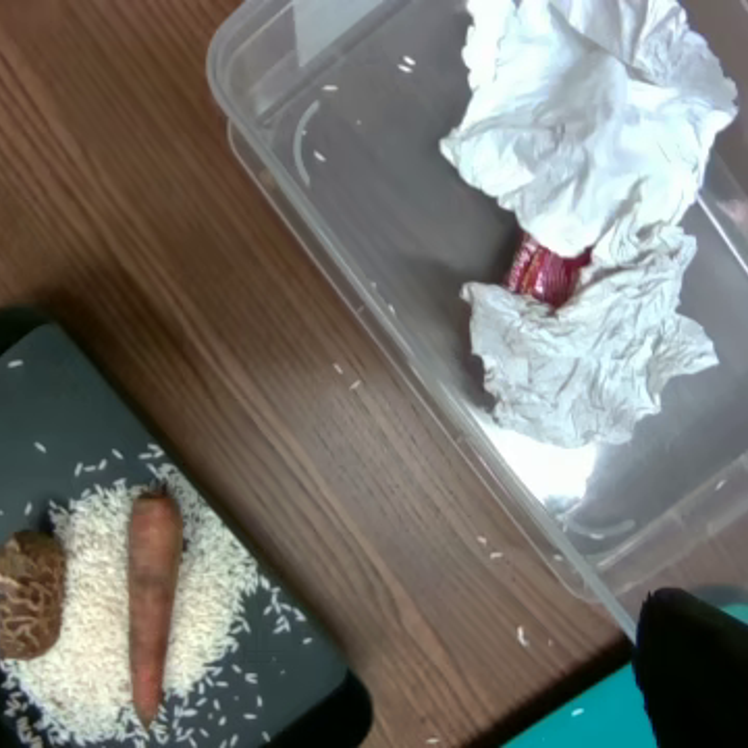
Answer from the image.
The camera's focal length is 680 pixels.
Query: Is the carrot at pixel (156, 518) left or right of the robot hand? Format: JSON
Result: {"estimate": "left"}
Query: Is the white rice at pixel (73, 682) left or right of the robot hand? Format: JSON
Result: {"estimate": "left"}
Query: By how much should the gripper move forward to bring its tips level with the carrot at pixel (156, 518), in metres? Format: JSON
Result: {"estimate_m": 0.191}
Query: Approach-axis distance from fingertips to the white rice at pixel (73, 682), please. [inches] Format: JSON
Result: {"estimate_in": 6.9}
